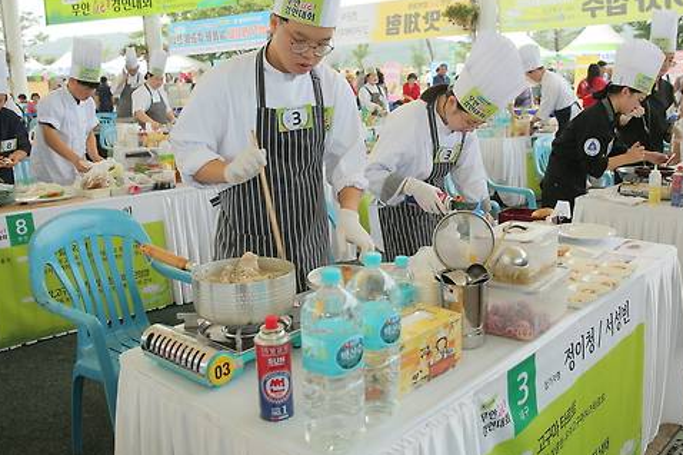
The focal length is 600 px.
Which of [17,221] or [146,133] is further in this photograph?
[146,133]

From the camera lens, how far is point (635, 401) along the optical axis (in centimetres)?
194

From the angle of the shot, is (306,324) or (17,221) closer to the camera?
(306,324)

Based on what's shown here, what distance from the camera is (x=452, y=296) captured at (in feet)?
4.47

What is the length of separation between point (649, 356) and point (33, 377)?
2851 millimetres

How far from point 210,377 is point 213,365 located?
2 cm

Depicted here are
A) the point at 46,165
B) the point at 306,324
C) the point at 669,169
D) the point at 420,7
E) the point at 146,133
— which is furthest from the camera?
the point at 420,7

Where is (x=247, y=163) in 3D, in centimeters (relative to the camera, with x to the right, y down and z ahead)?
(-25, -17, 163)

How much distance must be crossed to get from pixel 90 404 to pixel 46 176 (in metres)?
2.07

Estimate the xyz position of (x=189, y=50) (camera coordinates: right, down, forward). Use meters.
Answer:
(-3.20, -3.75, 12.99)

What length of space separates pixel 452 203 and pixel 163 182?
2.46 meters

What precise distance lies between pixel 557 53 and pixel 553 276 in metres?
10.8

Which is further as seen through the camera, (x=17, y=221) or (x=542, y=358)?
(x=17, y=221)

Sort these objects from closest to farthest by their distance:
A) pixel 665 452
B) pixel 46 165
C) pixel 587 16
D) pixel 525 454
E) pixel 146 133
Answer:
pixel 525 454
pixel 665 452
pixel 46 165
pixel 146 133
pixel 587 16

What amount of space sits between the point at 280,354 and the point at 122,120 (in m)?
8.47

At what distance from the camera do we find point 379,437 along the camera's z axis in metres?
1.04

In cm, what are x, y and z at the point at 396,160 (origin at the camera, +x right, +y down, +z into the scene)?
(22, -26, 234)

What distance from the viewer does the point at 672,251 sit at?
2107mm

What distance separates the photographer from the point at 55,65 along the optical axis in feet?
47.4

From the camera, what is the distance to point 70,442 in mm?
2534

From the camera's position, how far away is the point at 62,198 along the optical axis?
11.9ft

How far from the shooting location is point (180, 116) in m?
1.84

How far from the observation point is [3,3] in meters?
12.1
